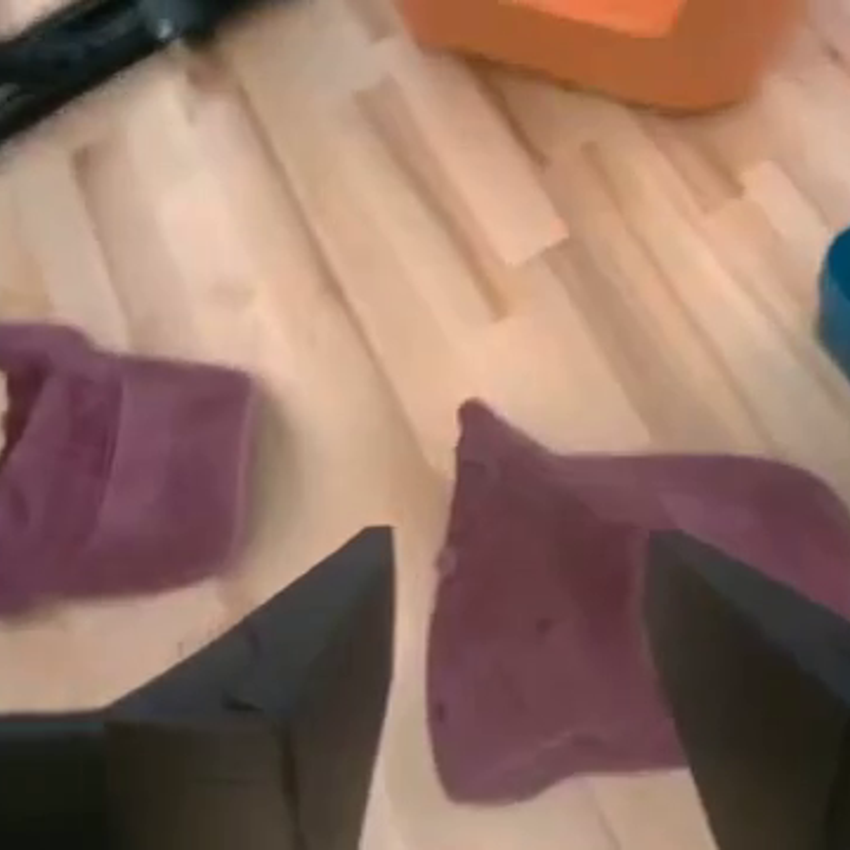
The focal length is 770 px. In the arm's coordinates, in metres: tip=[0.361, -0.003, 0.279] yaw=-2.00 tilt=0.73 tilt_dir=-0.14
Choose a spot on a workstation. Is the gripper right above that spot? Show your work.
Workstation: pixel (310, 204)
Going straight down, the gripper lands at: (614, 651)
Error right in the image: about -0.179 m
Error up in the image: about 0.280 m
Image right, in the arm's axes = (cos(yaw), sin(yaw)) = (cos(-2.00), sin(-2.00)) = (-0.416, -0.909)
Image up, in the arm's axes = (-sin(yaw), cos(yaw)) = (0.909, -0.416)
Move = error right * image right + error up * image up = -0.179 * (-0.416, -0.909) + 0.280 * (0.909, -0.416) = (0.329, 0.046) m
Target = tip + move = (0.361, -0.003) + (0.329, 0.046) = (0.690, 0.043) m
Distance to move = sqrt(0.329^2 + 0.046^2) = 0.332 m
Lined up (within 0.02 m)? 0.332 >= 0.02, so no
